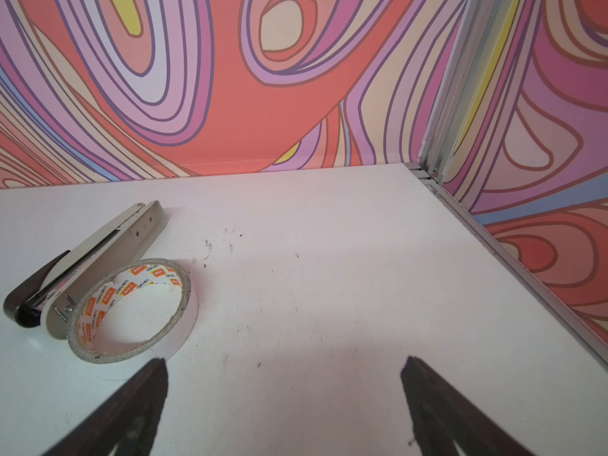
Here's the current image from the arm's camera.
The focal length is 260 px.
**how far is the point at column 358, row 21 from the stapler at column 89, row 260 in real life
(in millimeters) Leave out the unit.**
408

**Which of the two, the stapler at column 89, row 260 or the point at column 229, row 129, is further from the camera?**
point at column 229, row 129

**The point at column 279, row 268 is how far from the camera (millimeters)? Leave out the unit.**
258

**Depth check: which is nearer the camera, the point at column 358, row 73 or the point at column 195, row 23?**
point at column 195, row 23

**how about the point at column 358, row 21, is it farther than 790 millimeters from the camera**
no

